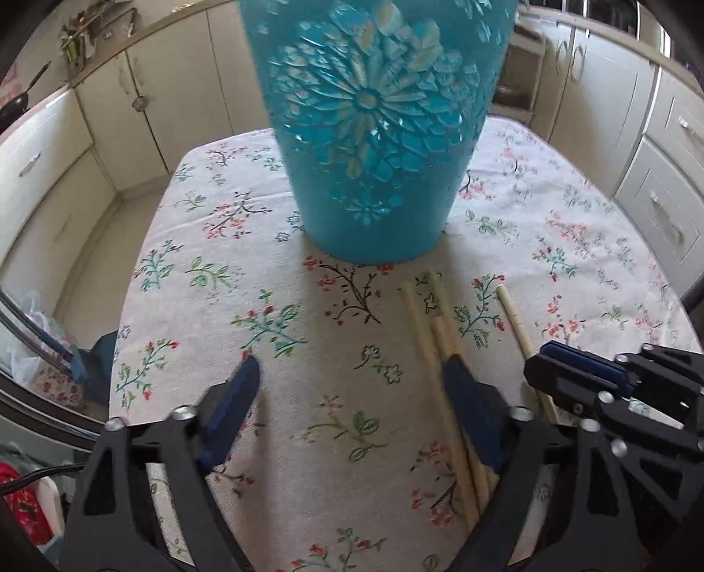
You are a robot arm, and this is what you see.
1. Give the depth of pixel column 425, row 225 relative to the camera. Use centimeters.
14.2 cm
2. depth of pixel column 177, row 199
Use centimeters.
20.9 cm
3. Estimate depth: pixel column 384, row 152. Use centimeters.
9.6 cm
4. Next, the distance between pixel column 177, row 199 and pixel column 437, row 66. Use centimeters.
24.0 cm
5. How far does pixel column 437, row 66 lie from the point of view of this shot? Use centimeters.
6.4 cm
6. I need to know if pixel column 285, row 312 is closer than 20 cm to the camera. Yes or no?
Yes
